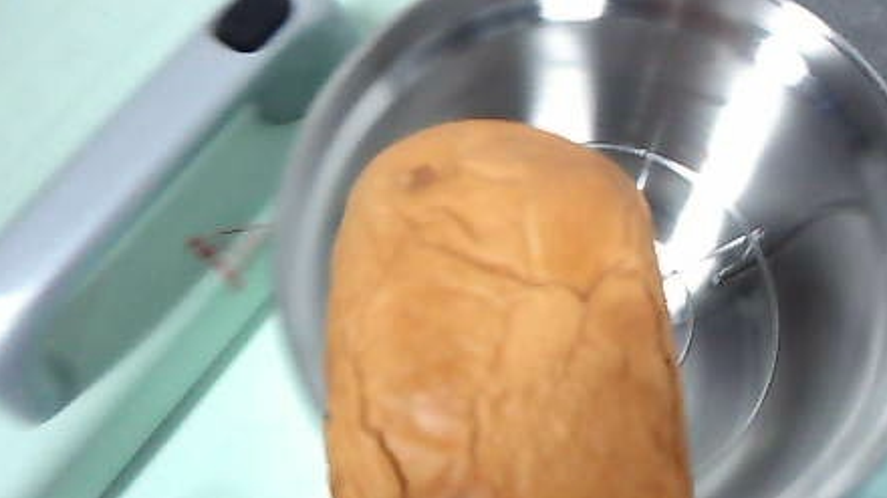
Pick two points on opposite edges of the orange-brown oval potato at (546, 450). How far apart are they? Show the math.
Actual size ≈ 4.1 cm
Edges: (330, 475), (685, 434)
Size in the image = √((685 - 330)² + (475 - 434)²) = 357 px
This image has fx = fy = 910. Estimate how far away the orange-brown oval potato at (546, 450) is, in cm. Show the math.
Depth = focal length × actual size / size in the image = 910 × 4.1 / 357 = 10.5 cm
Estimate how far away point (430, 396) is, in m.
0.096
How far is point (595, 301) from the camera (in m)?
0.102
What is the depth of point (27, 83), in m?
0.272
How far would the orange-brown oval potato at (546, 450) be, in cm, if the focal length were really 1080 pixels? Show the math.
Depth = focal length × actual size / size in the image = 1080 × 4.1 / 357 = 12.4 cm
